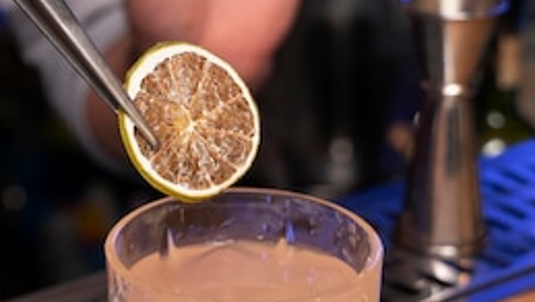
Q1. Is the citrus wheel garnish small enough across to fit a 6cm opening? Answer yes or no.
A1. yes

Q2. Which object lies further away from the lens, the citrus wheel garnish or the stainless steel jigger near (447, 121)?
A2. the stainless steel jigger

